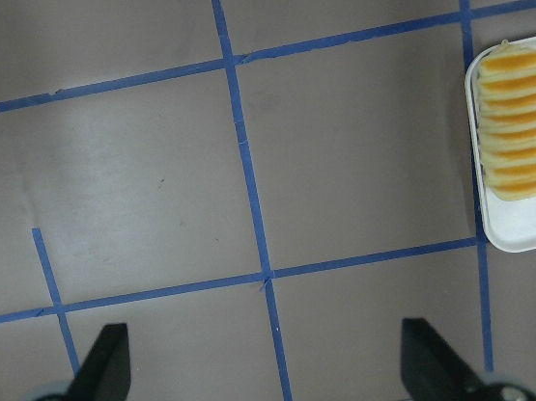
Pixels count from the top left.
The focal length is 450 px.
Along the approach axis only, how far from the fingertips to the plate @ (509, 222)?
about 32.2 centimeters
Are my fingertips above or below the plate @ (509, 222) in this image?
below
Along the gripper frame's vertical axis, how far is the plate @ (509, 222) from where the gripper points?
3.5 centimeters down
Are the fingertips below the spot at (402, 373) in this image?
no
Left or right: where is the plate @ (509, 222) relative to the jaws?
right
